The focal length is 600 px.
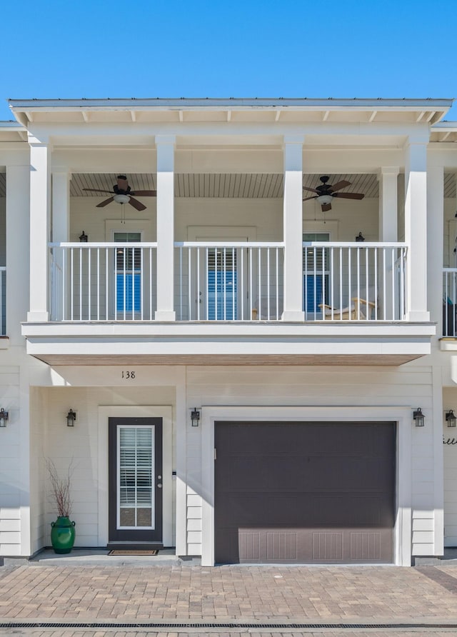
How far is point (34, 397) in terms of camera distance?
26.3 feet

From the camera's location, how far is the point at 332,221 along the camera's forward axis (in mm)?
9398

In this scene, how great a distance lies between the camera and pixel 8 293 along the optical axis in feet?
25.8

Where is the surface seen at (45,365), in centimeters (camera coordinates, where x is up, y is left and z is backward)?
(-61, 239, -785)

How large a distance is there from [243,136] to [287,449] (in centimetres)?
405

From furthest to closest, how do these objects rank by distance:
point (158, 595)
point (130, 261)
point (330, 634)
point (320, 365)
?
point (130, 261) > point (320, 365) > point (158, 595) > point (330, 634)

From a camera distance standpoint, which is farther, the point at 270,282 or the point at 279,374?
the point at 270,282

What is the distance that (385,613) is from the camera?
19.5 ft

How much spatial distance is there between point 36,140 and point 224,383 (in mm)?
3807

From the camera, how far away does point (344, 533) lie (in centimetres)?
788

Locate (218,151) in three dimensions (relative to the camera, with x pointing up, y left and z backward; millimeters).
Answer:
(2162, 125, -7801)

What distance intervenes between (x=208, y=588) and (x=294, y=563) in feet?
5.07

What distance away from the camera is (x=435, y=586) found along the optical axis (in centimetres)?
677

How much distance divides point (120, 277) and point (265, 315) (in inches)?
91.8

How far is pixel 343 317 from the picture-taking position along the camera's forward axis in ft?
24.6

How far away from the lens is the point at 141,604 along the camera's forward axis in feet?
20.3

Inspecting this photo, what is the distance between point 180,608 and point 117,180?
544 centimetres

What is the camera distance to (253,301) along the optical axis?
9.21 m

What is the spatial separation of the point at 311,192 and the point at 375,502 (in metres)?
4.47

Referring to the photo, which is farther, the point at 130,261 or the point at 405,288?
the point at 130,261

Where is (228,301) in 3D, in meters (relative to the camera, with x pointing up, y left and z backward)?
(0.26, -0.01, -9.37)

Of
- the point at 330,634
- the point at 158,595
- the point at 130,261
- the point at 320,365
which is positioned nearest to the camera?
the point at 330,634

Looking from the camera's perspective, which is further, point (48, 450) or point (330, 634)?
point (48, 450)
